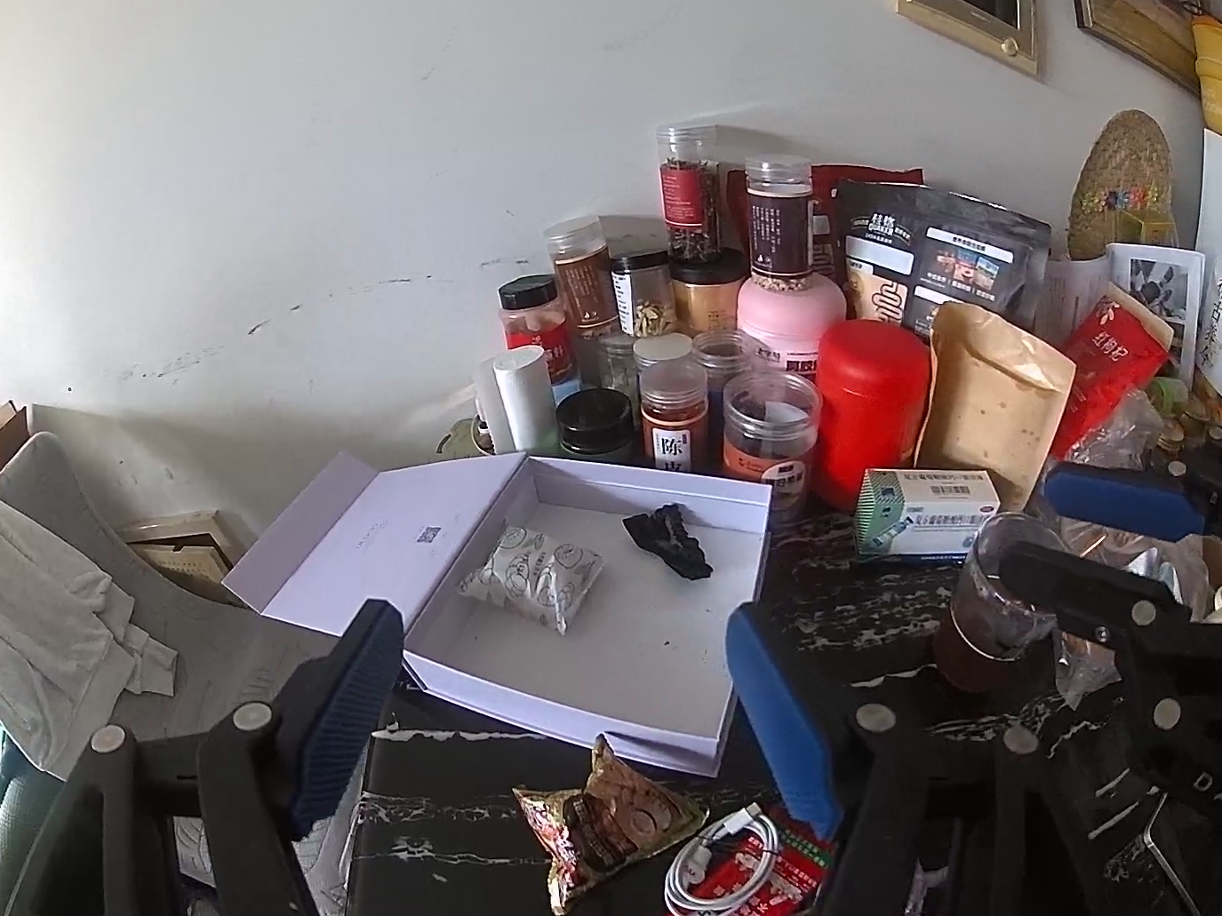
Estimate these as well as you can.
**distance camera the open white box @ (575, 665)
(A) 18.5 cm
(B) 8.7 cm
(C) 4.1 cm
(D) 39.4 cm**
D

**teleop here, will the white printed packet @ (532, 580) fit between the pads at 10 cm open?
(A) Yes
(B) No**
A

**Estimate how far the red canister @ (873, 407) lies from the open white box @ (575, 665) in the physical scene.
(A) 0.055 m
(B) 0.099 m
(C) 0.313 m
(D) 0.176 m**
C

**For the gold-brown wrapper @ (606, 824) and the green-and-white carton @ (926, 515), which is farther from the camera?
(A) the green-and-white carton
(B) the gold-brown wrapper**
A

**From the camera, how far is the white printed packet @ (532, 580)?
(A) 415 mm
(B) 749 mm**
A

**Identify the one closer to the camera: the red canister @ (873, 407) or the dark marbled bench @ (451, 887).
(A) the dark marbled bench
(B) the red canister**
A

